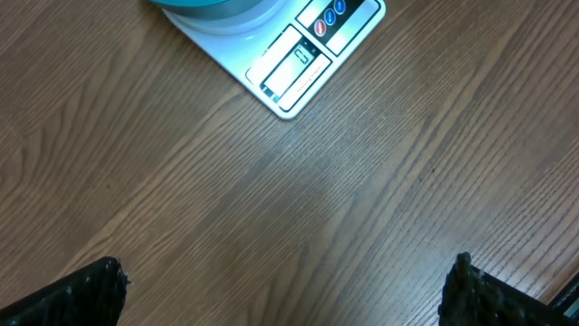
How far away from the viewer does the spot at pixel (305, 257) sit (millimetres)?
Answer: 335 millimetres
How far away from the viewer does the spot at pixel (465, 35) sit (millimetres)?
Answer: 337 millimetres
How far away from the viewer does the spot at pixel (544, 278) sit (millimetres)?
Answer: 325 millimetres
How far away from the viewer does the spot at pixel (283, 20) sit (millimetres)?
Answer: 321 millimetres
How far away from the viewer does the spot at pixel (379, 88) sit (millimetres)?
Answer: 338 millimetres
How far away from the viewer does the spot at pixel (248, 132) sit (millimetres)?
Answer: 342 millimetres
